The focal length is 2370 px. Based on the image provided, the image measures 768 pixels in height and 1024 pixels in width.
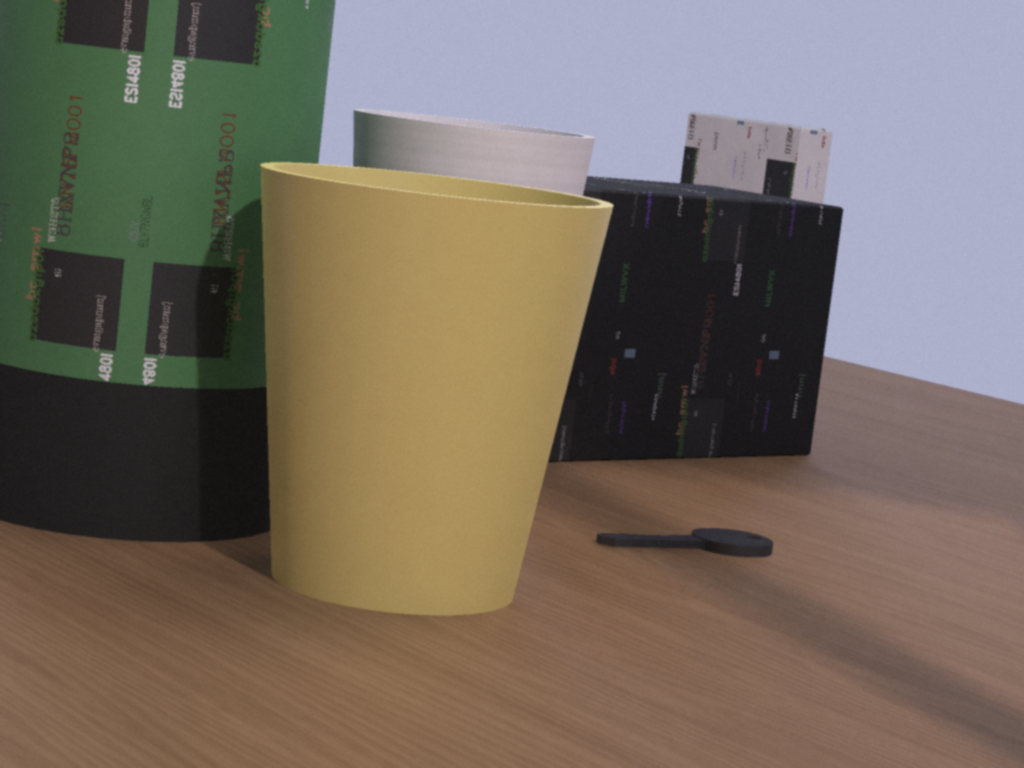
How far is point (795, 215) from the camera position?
0.85 metres

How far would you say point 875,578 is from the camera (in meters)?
0.67

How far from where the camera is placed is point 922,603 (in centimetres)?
63.9

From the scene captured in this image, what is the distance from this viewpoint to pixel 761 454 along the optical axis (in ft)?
2.81

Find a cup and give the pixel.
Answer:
[415,377]

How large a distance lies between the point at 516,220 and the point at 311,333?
0.06 m

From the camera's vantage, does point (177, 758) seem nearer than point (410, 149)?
Yes

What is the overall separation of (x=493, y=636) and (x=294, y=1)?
0.562 feet

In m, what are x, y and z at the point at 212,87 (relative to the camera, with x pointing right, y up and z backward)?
(-0.074, 0.074, -0.589)

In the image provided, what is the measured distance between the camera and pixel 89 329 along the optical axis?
0.59 metres

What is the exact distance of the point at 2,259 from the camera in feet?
1.98

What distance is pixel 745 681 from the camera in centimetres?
53.3

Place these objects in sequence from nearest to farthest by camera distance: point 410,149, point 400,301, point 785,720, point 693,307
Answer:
point 785,720
point 400,301
point 410,149
point 693,307

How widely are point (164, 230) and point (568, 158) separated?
4.89 inches

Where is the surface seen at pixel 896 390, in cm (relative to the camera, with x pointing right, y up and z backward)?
(17.9, -0.3, -110.5)

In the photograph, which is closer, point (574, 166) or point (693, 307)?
point (574, 166)

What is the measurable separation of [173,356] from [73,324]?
0.03m

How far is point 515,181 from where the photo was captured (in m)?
0.65
